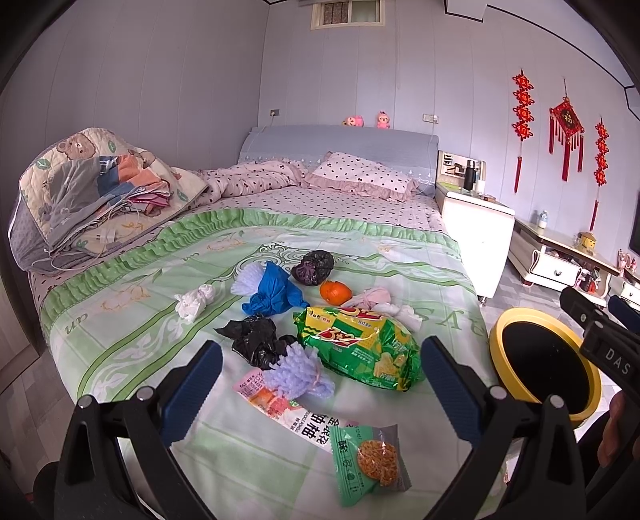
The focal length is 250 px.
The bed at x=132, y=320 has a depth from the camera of 0.33 m.
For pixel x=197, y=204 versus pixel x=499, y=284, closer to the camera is pixel x=197, y=204.
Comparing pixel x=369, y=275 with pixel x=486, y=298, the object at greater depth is pixel x=486, y=298.
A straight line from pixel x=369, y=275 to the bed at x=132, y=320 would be 0.49 m long.
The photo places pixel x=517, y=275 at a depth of 1.69 m.
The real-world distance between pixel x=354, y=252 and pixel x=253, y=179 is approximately 1.17 m.
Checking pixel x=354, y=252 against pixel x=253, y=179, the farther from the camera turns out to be pixel x=253, y=179.
